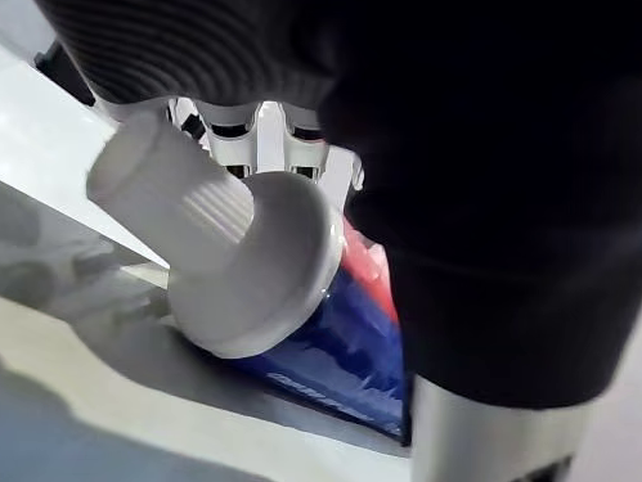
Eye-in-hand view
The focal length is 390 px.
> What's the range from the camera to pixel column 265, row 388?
It's 109 mm away.
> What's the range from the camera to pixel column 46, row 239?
It's 134 mm away.
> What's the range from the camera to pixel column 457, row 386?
It's 56 mm away.
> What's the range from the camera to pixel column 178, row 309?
It's 100 mm away.
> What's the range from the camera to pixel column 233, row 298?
It's 96 mm away.
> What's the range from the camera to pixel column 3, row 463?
It's 77 mm away.
